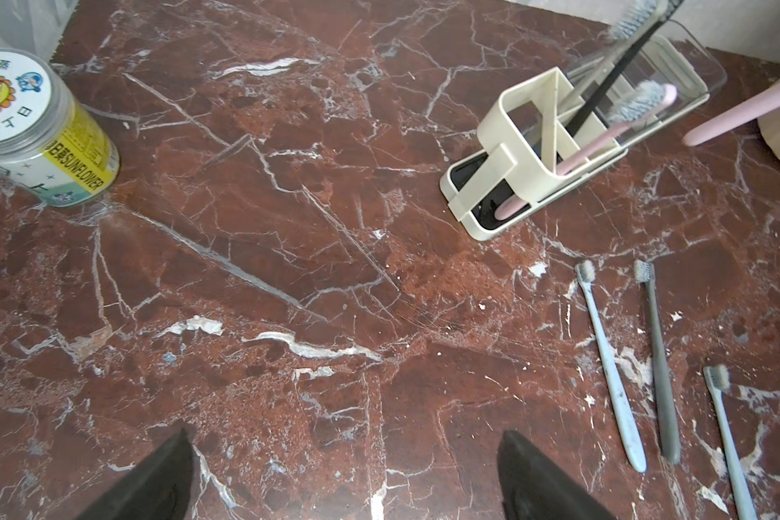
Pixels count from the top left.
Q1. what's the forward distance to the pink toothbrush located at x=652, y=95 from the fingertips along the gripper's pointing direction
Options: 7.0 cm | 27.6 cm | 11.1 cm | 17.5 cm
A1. 11.1 cm

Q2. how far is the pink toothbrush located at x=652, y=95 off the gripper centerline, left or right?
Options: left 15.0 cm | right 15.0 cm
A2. right 15.0 cm

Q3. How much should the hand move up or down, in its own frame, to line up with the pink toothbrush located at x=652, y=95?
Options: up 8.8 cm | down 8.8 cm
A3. up 8.8 cm

